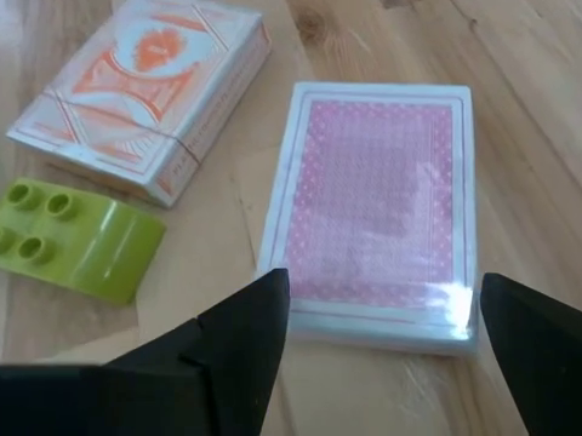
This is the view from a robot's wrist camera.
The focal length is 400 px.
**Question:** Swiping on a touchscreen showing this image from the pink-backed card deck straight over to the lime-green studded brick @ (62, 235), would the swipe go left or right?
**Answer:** left

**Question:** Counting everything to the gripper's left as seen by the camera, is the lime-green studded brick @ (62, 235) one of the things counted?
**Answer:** yes

